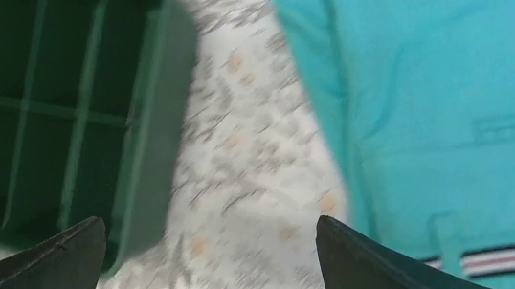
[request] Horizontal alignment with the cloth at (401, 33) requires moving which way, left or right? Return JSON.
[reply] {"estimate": "right"}
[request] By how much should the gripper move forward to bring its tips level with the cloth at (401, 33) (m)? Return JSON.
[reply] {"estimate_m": 0.163}
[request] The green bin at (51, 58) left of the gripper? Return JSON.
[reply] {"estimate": true}
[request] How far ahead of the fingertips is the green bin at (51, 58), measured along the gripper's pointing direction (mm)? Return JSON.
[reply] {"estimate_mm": 200}
